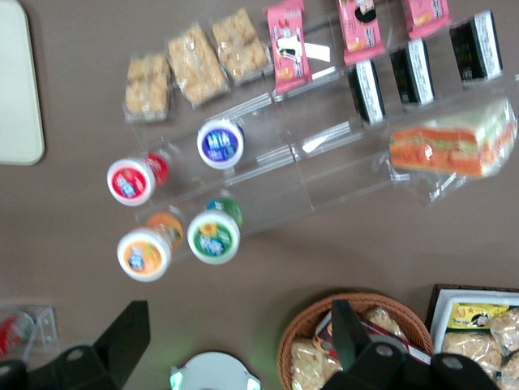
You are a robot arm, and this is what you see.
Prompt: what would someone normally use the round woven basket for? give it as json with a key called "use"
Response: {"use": "holding and displaying loose items such as snacks"}

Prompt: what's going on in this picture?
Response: a robot's gripper is over a brown surface with packaged snacks, small white-lidded tubs and a wrapped sandwich set out on and around a clear rack, plus a basket of more packets below.

Prompt: Is the gap between the fingertips and the green gum at (214, 236) smaller than 97 mm?
Response: No

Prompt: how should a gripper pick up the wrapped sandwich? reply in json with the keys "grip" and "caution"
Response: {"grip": "hold it gently by the sides with light, even pressure", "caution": "don't squeeze hard, since it's soft and could get crushed or the wrapper could tear"}

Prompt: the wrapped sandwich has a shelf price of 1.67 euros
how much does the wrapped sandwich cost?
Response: 1.67 euros

